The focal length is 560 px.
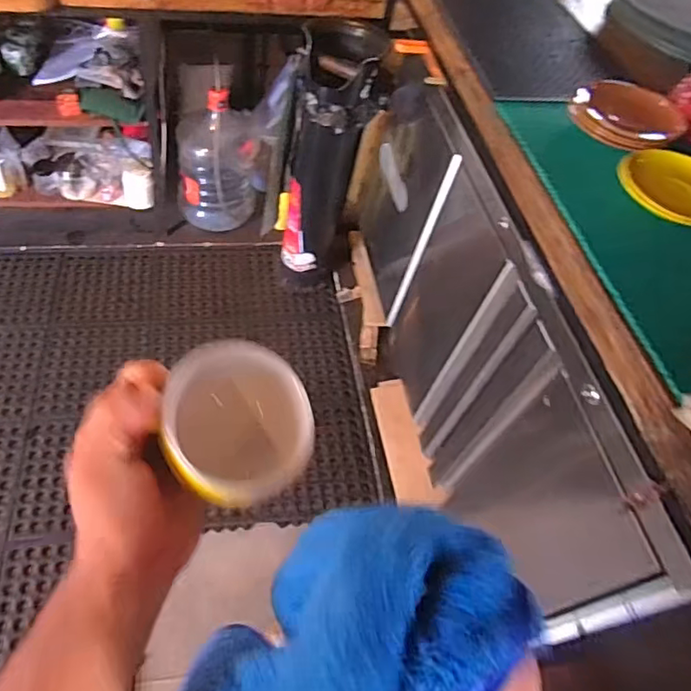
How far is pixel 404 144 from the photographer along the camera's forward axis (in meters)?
1.44

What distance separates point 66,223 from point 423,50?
4.521ft

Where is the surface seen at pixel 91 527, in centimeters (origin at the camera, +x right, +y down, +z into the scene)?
(-14.0, 9.7, 30.5)

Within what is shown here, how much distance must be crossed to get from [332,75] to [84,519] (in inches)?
49.48

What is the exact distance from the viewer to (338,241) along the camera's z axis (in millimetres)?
1941

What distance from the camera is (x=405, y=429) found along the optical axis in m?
1.54

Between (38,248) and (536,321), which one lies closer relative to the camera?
(536,321)

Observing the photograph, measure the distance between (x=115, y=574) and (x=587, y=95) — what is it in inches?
36.07

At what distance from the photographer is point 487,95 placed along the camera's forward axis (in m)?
0.91

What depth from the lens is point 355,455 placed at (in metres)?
1.69

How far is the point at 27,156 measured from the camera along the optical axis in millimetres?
1695

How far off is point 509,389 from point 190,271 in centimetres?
122.0

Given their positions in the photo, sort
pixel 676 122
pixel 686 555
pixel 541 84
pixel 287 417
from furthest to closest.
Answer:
pixel 541 84 → pixel 676 122 → pixel 686 555 → pixel 287 417

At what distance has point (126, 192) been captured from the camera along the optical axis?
1.73 meters

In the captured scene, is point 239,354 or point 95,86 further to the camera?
point 95,86

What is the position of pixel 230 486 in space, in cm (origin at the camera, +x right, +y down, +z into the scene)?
(-6.9, 7.9, 33.2)

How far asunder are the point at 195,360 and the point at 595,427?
0.64m

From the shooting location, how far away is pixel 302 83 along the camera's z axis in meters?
1.34

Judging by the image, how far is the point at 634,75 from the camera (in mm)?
1144

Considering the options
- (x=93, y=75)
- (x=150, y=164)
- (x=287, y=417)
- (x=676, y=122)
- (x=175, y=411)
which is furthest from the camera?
(x=150, y=164)

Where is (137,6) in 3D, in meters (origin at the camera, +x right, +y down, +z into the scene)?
(-0.498, -0.808, 1.176)

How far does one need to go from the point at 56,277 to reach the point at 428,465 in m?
1.32

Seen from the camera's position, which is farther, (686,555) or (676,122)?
(676,122)
